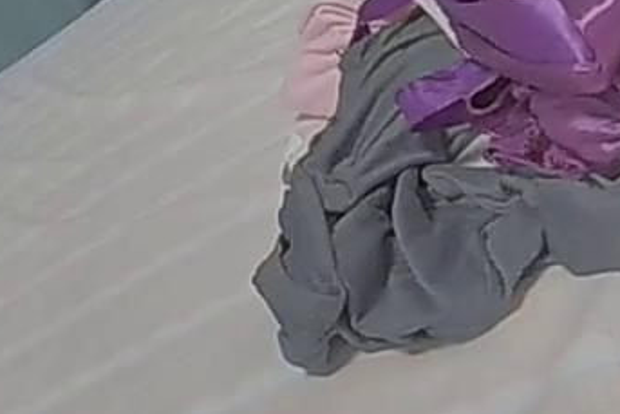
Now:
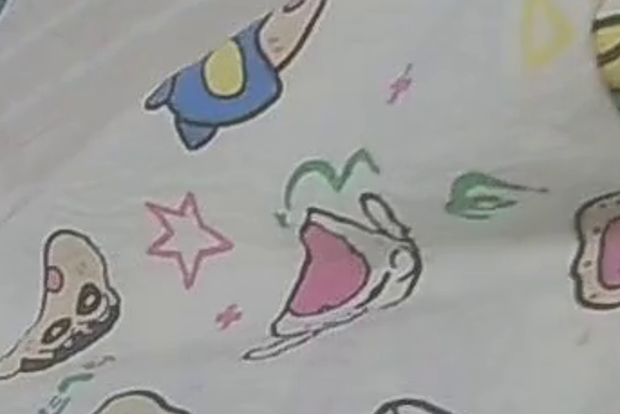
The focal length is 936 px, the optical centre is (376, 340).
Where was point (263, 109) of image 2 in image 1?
out of view
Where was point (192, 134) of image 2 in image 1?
out of view
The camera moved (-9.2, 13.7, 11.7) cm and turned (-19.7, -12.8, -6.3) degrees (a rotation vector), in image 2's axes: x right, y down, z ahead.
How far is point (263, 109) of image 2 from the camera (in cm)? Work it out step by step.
Match in image 1: out of view, so can't triangulate
Depth ≈ 19.7 cm
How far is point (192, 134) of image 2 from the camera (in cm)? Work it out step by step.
Match in image 1: out of view, so can't triangulate
Depth ≈ 21.4 cm
